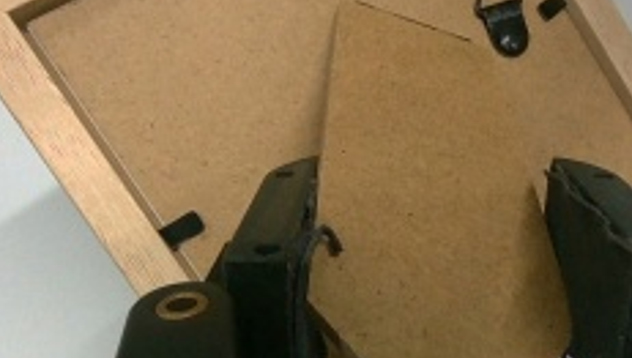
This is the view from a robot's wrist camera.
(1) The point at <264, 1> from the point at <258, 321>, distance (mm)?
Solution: 69 millimeters.
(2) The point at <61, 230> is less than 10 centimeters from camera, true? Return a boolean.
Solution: False
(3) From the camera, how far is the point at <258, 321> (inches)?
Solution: 2.7 inches.
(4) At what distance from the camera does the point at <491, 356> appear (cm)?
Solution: 7.6 centimeters.
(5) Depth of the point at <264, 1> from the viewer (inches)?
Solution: 4.5 inches.
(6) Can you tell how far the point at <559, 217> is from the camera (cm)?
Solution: 8.5 centimeters.
